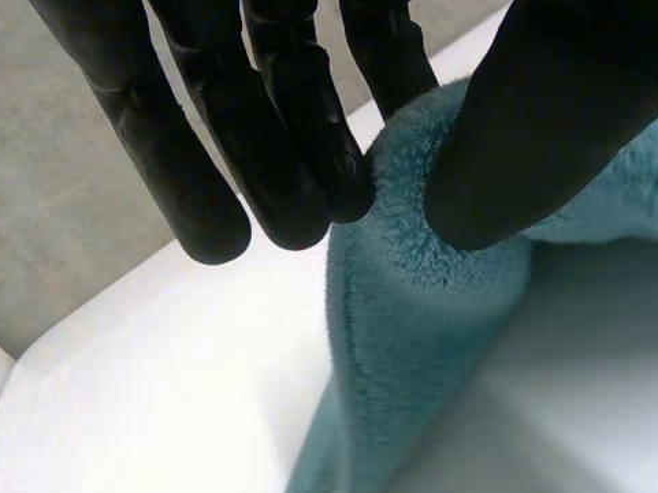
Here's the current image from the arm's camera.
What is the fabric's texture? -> Soft and fuzzy, like plush
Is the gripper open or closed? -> The black robotic hand is partly closed, with its thumb and a finger pinched together.
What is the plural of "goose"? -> Geese
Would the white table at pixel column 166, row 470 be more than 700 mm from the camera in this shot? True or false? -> false
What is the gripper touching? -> It is pinching a piece of teal, fluffy cloth.
